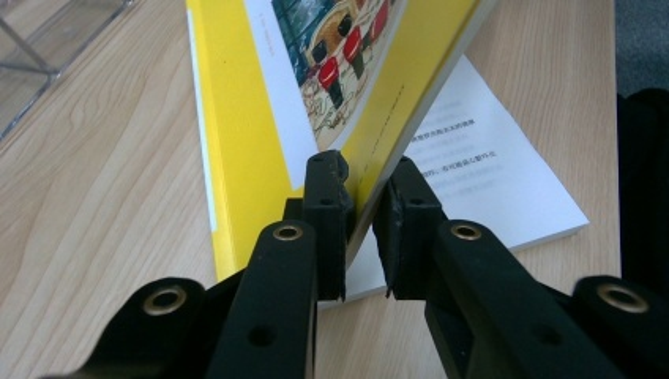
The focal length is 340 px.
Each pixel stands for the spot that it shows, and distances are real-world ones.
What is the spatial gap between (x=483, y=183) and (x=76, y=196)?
198 millimetres

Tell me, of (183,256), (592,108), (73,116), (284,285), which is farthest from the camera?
(73,116)

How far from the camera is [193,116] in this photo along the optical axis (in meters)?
0.191

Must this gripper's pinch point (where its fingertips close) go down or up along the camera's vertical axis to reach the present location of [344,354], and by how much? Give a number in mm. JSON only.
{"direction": "down", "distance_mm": 60}

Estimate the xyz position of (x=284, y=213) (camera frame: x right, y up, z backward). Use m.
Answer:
(-0.014, -0.007, -0.093)

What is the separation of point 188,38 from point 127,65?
0.042m

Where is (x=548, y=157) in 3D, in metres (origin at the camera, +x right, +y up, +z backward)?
(0.103, 0.016, -0.164)

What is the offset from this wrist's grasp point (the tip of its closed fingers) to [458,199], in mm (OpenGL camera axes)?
(46, -3, -43)

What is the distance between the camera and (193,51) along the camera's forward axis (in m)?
0.217

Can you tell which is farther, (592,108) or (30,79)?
(30,79)

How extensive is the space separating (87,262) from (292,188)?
0.320 ft

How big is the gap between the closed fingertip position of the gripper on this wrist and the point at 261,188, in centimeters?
6.2

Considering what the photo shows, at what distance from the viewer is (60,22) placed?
0.245 meters

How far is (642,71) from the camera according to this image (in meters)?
1.084

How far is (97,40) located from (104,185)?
0.414 feet

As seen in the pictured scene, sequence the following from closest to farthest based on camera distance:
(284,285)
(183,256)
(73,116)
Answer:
(284,285) < (183,256) < (73,116)

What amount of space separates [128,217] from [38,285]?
0.044 metres

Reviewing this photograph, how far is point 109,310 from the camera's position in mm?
140

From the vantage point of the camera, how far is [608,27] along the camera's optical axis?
0.208 meters

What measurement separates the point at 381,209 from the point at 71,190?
0.165 m

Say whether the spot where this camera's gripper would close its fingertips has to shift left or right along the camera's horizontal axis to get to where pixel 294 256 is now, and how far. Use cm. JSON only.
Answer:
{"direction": "left", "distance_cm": 1.8}

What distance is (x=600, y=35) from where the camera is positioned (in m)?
0.204

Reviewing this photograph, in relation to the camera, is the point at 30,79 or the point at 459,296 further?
the point at 30,79

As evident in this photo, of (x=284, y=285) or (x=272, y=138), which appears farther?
(x=272, y=138)

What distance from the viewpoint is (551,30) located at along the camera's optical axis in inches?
8.22

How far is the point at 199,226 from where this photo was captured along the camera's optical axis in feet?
0.515

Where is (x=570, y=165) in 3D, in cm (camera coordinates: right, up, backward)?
(11.1, 1.2, -16.1)
